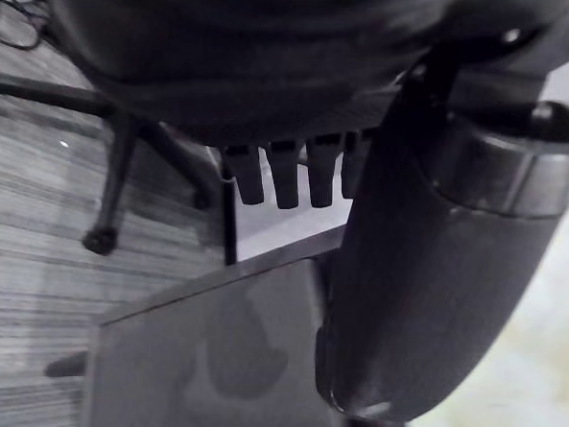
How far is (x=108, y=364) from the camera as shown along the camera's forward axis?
281mm

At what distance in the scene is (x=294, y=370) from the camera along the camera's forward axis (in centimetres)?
17.5

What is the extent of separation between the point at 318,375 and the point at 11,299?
701 mm

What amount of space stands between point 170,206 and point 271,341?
2.400 ft

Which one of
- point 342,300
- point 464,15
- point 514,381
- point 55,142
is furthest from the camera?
point 55,142

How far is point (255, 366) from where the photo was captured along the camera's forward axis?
0.19 metres

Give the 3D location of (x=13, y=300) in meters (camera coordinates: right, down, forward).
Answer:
(-0.496, 0.161, 0.556)

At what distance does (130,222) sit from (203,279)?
595 mm

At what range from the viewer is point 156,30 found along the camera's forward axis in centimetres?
4.5

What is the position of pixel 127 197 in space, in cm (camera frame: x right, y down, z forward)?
(-39.6, -4.1, 76.1)

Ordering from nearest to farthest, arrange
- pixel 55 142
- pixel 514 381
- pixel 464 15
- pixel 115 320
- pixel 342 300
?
1. pixel 464 15
2. pixel 342 300
3. pixel 514 381
4. pixel 115 320
5. pixel 55 142

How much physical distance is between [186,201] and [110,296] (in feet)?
1.07

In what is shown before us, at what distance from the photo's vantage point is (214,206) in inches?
37.98

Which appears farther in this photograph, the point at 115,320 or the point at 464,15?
the point at 115,320

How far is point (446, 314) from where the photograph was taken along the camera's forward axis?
0.173 ft

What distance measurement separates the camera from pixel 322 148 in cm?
11.4

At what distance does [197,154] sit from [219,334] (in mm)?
816

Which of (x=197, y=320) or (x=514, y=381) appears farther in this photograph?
(x=197, y=320)

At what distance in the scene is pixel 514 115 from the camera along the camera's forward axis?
0.04 m

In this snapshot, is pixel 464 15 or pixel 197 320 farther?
pixel 197 320

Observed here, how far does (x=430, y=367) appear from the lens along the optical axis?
0.06m

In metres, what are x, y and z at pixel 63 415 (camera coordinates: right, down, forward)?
(-0.417, 0.382, 0.561)

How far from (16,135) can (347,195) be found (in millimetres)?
781
